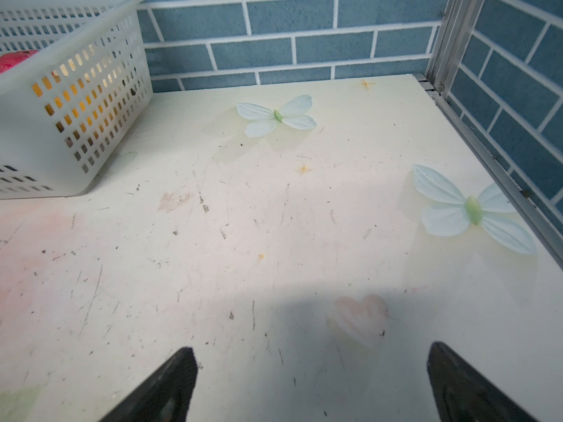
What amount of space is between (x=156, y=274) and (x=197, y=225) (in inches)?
1.88

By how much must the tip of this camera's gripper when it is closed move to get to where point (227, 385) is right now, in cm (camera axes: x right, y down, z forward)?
(-4.1, 4.3, 5.0)

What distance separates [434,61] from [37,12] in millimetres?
550

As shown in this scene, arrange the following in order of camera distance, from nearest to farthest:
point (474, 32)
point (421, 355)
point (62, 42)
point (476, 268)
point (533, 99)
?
point (421, 355)
point (476, 268)
point (62, 42)
point (533, 99)
point (474, 32)

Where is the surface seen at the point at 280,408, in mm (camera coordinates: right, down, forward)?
(0, 104, 131)

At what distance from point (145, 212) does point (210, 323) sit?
0.418 feet

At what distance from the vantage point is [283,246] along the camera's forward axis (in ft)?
0.646

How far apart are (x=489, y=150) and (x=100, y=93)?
47.7 centimetres

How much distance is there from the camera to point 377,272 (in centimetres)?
17.2

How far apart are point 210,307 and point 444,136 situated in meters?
0.297

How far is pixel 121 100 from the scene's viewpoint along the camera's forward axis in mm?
296

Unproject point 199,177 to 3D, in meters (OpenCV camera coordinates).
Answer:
(-0.083, -0.032, 0.261)

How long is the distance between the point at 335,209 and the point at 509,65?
29.3 cm

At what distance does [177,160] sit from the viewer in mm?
283

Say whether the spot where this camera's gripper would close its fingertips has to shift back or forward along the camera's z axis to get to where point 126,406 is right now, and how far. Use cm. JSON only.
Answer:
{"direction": "back", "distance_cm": 2.3}

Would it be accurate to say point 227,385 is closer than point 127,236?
Yes

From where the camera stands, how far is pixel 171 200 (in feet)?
0.805

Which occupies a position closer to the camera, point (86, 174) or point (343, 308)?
point (343, 308)

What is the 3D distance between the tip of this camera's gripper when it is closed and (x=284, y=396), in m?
0.063

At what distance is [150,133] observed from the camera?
0.321m

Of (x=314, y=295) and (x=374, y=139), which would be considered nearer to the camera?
(x=314, y=295)

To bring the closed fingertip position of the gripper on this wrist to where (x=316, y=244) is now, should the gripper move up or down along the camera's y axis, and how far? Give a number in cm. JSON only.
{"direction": "up", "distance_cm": 2.7}

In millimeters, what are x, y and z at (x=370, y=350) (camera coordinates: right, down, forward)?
(57, 83, 142)

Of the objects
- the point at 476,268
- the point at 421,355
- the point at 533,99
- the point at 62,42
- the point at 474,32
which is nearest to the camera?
the point at 421,355

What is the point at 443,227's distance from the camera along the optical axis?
0.190 meters

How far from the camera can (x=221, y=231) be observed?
214 mm

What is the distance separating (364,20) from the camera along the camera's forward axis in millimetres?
346
